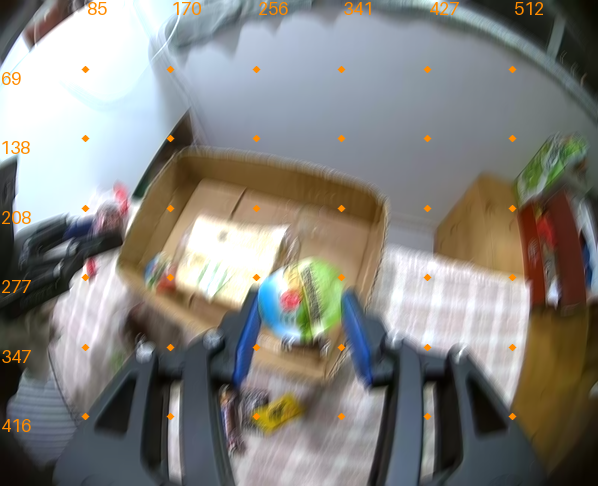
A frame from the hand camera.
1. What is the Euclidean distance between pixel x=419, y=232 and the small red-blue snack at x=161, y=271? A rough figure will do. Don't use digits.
Ninety-nine centimetres.
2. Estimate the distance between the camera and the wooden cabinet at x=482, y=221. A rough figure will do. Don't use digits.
Fifty-one centimetres.
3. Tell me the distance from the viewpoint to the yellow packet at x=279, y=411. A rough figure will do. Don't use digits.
Eighteen centimetres.
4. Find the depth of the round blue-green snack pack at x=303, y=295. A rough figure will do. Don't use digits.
Eleven centimetres.
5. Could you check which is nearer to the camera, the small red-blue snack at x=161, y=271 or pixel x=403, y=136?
The small red-blue snack at x=161, y=271.
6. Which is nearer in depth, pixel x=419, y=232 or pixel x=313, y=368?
Pixel x=313, y=368.
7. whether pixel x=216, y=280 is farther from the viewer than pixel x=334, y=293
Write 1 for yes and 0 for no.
1
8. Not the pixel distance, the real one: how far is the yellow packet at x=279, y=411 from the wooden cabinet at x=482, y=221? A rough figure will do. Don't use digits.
Sixty-eight centimetres.
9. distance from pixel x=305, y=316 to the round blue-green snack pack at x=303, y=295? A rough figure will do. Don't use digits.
One centimetre.
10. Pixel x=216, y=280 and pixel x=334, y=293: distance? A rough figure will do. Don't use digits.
Thirteen centimetres.
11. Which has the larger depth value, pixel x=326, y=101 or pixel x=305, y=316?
Pixel x=326, y=101.
